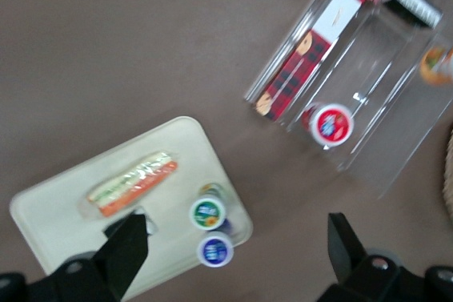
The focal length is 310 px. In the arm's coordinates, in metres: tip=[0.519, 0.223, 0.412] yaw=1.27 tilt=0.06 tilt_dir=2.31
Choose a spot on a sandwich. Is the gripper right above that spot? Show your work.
Sandwich: pixel (132, 182)
Where the gripper would land: (249, 121)
Error right in the image ≈ -0.192 m
Error up in the image ≈ -0.089 m
Image right, in the arm's axes = (cos(yaw), sin(yaw)) = (cos(1.27), sin(1.27)) = (0.296, 0.955)
Image up, in the arm's axes = (-sin(yaw), cos(yaw)) = (-0.955, 0.296)
Move = error right × image right + error up × image up = -0.192 × (0.296, 0.955) + (-0.089) × (-0.955, 0.296) = (0.028, -0.210) m
Goal = tip + move = (0.519, 0.223) + (0.028, -0.210) = (0.547, 0.013) m
Length of the move = √(0.028² + (-0.210)²) = 0.212 m
Lined up (within 0.02 m)? 0.212 ≥ 0.02, so no
